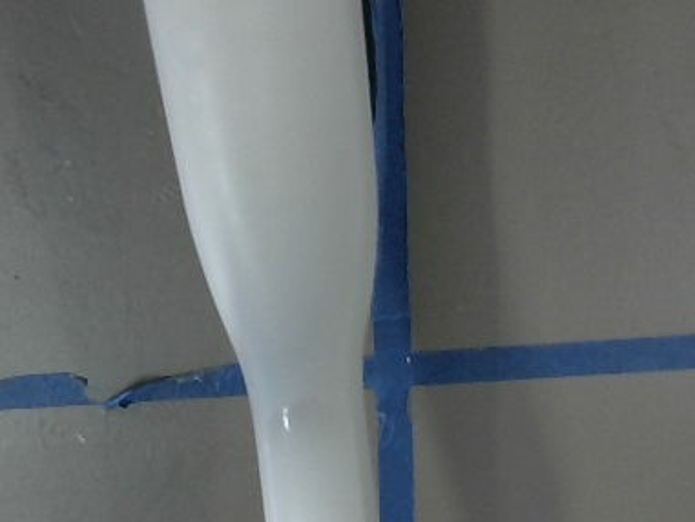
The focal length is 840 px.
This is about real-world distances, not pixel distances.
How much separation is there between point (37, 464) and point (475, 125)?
151 mm

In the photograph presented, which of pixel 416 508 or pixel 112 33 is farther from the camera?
pixel 416 508

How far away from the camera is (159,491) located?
0.236 metres

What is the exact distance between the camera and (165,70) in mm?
156

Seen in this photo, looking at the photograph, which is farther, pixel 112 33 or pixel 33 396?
pixel 33 396

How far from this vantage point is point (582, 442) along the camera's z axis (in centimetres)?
24.0

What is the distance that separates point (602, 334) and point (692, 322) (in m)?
0.024

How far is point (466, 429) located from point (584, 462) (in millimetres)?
35

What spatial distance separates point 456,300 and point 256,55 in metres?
0.097

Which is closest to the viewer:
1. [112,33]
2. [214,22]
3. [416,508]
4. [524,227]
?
[214,22]

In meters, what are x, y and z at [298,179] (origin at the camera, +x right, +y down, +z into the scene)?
(-0.009, -0.015, 0.159)

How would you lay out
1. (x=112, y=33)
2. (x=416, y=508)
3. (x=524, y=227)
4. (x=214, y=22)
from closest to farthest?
(x=214, y=22) → (x=112, y=33) → (x=524, y=227) → (x=416, y=508)

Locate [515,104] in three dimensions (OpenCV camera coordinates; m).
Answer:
(0.041, -0.038, 0.212)

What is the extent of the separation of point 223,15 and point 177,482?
0.139 meters

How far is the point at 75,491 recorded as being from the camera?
0.769 ft

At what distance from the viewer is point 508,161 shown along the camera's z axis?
21.6cm

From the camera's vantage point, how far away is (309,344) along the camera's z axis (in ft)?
0.543

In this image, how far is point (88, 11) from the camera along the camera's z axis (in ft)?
0.654

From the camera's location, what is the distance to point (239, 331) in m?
0.166

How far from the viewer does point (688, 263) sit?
0.227m

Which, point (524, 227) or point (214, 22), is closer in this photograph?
point (214, 22)

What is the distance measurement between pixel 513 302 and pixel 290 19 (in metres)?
0.106

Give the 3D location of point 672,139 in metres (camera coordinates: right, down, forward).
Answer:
(0.080, -0.030, 0.218)
